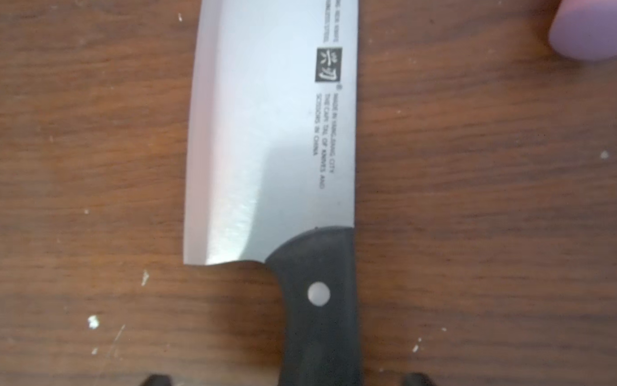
| viewer distance to pixel 600,59 (cm) | 13 |
| estimated depth of pixel 360,190 (cm) | 12 |
| true distance pixel 565,145 to pixel 124,323 (cm) | 19 |
| pixel 565,145 range from camera (cm) | 13 |
| camera depth of pixel 124,323 (cm) | 11 |
| distance from camera to pixel 604,35 (cm) | 12 |
| 3D dist pixel 360,190 to pixel 600,59 (cm) | 10 |
| estimated 3D distance, pixel 431,71 to pixel 368,325 (cm) | 10 |
